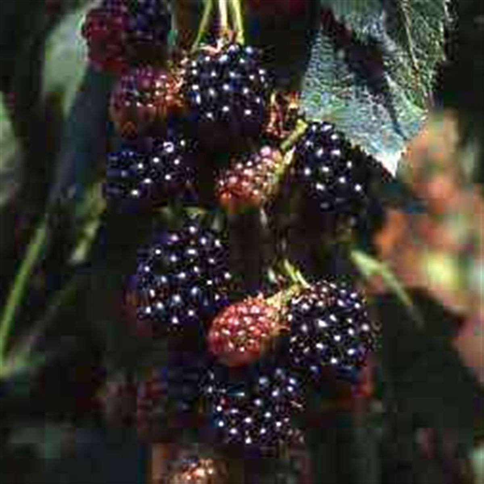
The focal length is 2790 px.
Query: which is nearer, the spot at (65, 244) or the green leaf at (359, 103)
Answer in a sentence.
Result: Of the spot at (65, 244) and the green leaf at (359, 103), the camera is closer to the green leaf at (359, 103).
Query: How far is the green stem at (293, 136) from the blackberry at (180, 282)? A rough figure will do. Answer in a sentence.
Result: The blackberry at (180, 282) lies at a distance from the green stem at (293, 136) of about 4cm.
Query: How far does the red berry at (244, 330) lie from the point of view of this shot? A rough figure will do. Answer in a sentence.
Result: Along the camera's viewing axis, the red berry at (244, 330) is 55cm out.
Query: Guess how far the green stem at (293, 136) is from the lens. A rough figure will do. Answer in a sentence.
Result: Relative to the camera, the green stem at (293, 136) sits at a depth of 57cm.
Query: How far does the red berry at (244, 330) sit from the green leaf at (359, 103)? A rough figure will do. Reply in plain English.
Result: Straight-line distance, the green leaf at (359, 103) to the red berry at (244, 330): 5cm.
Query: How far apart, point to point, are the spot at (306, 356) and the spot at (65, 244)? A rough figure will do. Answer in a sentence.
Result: The spot at (306, 356) and the spot at (65, 244) sit about 15cm from each other.
